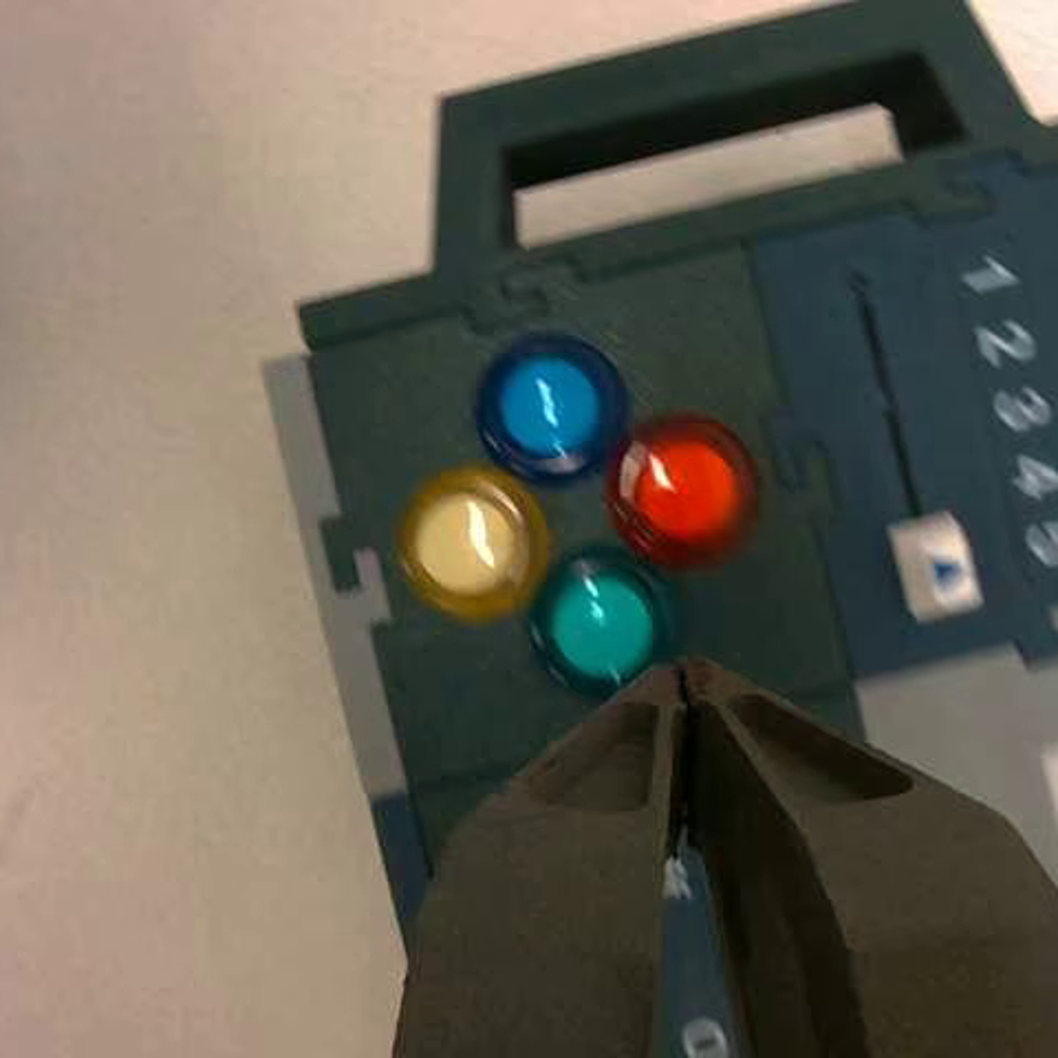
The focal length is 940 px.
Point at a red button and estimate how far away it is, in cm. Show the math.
Pixel: (682, 490)
Edge pixels: (682, 415), (682, 567)
Size in pixels = 567 − 415 = 152 px
True size ≈ 3.3 cm
Distance from the camera = focal length × true size / size in pixels = 940 × 3.3 / 152 = 20.4 cm
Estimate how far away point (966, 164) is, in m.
0.206
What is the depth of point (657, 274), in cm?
20.7
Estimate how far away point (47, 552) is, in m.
0.298
